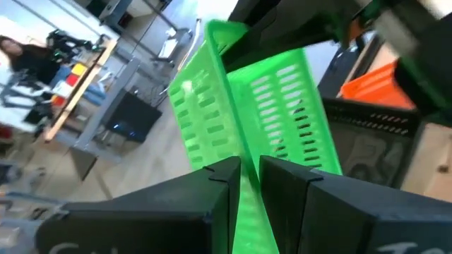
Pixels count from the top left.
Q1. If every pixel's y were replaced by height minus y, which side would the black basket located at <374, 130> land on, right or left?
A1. Right

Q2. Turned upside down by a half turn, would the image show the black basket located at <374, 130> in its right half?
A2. No

